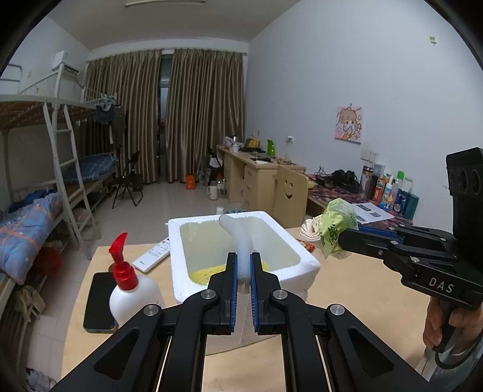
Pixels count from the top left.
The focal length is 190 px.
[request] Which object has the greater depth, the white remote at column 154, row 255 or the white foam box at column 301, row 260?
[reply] The white remote.
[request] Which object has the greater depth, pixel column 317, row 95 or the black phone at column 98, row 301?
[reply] Pixel column 317, row 95.
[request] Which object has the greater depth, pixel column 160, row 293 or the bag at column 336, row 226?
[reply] Pixel column 160, row 293.
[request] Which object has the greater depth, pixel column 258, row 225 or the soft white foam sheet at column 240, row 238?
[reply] Pixel column 258, row 225.
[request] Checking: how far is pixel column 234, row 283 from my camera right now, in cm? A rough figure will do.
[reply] About 9 cm.
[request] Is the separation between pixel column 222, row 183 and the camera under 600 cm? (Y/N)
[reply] Y.
